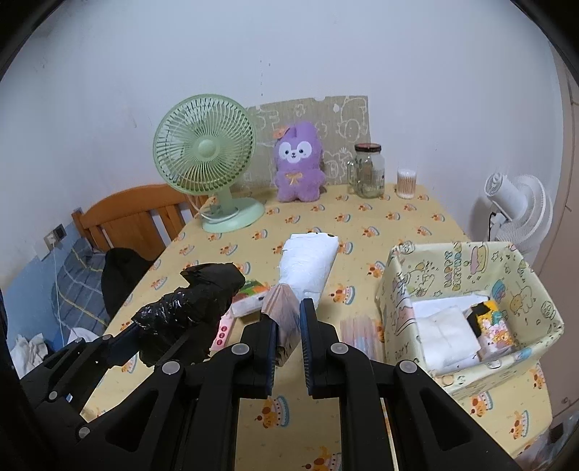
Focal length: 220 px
distance to pixel <411, 121> minus distance to pixel <202, 158>	13.1cm.
real distance pixel <202, 158> to pixel <250, 214>	20.3cm.
pixel <238, 94> z-depth	52.6cm.
pixel <250, 214> distance to camera	54.7cm.
farther item, pixel <321, 272> vs pixel <417, 246>	Pixel <417, 246>.
